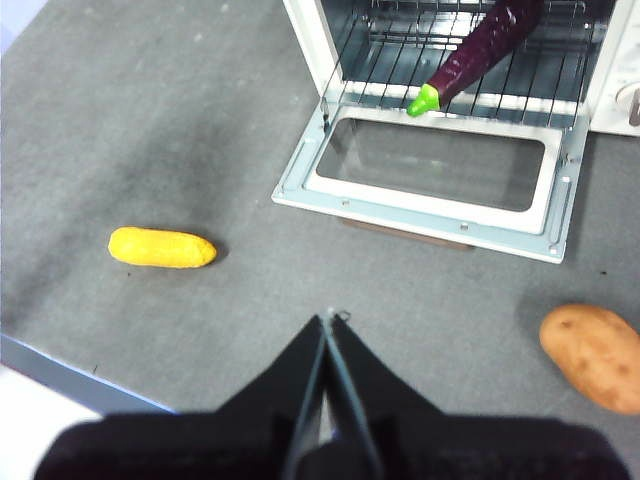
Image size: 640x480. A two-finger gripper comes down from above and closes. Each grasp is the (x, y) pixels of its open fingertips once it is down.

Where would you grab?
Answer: [[152, 278], [177, 229]]

